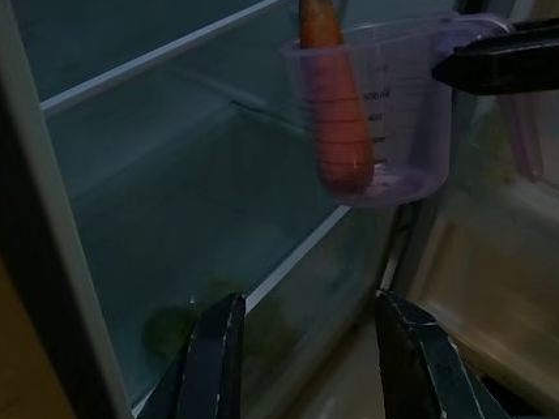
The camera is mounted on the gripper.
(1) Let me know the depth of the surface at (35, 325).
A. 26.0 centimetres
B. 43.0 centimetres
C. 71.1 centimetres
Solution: A
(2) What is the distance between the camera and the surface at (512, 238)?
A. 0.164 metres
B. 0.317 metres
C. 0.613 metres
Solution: C
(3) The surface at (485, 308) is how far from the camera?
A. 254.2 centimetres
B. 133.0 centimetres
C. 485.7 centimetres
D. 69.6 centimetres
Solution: D
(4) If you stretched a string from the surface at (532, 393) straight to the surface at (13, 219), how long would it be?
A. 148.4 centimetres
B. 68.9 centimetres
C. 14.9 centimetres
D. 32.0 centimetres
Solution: B
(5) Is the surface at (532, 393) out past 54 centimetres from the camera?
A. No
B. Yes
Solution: B
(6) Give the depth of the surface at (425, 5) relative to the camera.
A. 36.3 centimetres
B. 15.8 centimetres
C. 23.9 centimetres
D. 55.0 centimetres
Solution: D
